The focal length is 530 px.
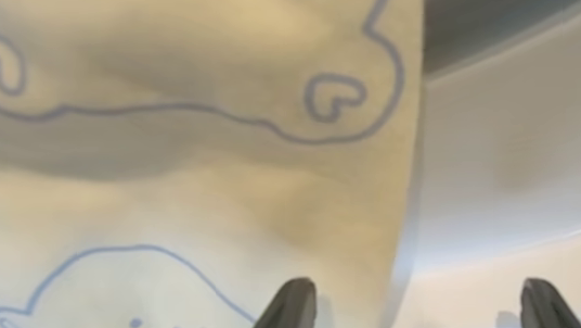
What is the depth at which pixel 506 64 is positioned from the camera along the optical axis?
0.09 metres

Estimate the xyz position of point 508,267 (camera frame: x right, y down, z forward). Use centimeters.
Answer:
(5.4, 2.6, 12.3)

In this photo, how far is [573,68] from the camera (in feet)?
0.30

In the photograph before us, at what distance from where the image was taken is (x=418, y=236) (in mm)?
128

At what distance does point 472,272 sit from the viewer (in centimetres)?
12.7

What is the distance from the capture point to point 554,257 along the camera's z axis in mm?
118

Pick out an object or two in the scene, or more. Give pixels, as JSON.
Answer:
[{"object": "pale yellow garment", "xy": [87, 111]}]

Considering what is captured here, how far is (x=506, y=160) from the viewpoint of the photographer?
108mm

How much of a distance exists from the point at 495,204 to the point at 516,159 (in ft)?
0.04

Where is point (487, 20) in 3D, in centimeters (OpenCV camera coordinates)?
(3.3, -2.5, 8.8)

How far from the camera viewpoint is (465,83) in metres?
0.10

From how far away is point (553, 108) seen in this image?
9.7 cm
